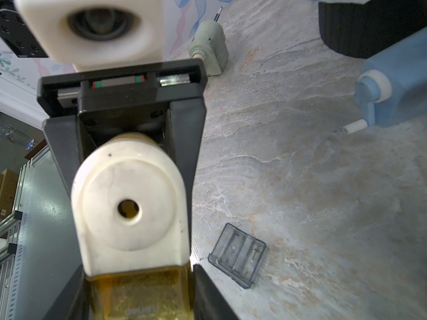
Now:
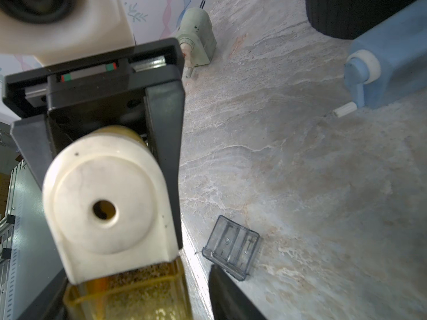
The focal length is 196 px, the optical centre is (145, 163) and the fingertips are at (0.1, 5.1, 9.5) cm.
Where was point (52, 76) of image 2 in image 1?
[85, 81]
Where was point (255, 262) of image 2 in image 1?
[260, 271]
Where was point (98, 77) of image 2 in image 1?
[127, 87]
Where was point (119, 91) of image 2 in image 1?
[146, 102]
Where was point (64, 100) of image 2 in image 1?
[94, 105]
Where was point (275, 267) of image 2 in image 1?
[281, 277]
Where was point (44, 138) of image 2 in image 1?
[73, 137]
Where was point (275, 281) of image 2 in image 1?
[280, 291]
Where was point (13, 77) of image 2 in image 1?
[48, 79]
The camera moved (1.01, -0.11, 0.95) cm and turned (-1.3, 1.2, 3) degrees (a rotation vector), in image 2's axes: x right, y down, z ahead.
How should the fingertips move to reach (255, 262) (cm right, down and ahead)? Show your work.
In image 1: (260, 271)
Lens distortion: small
Without the rotation = (260, 271) rotated by (1.3, -1.2, -3) degrees = (258, 258)
Parallax in y = 258 - 262 = -4 px, too small to triangulate
Depth ~ 25.8 cm
Right of the camera ~ 14.6 cm
Down from the camera ~ 12.3 cm
Offset = (right, down, depth) - fingertips = (14.6, 12.3, 25.8) - (0.1, 5.1, 9.5) = (14.5, 7.2, 16.3) cm
Would closing now pinch that exact spot? no
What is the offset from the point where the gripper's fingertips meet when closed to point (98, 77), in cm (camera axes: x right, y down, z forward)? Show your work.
In image 1: (127, 87)
Lens distortion: small
Without the rotation = (127, 87) rotated by (1.3, -1.2, -3) degrees = (119, 83)
Parallax in x = 119 - 98 = 21 px
Pixels from centre = 119 - 145 = -26 px
Depth = (focal length * move right - pixels from centre * move ahead) / parallax = (196 * 1.01 - (-26) * 0.95) / 21 = (197.96 - (-24.7)) / 21 = 222.66 / 21 = 10.6 cm
Right of the camera ~ -2.6 cm
Down from the camera ~ -4.3 cm
Offset = (right, down, depth) - fingertips = (-2.6, -4.3, 10.6) - (0.1, 5.1, 9.5) = (-2.7, -9.4, 1.1) cm
Would closing now pinch that exact spot? no
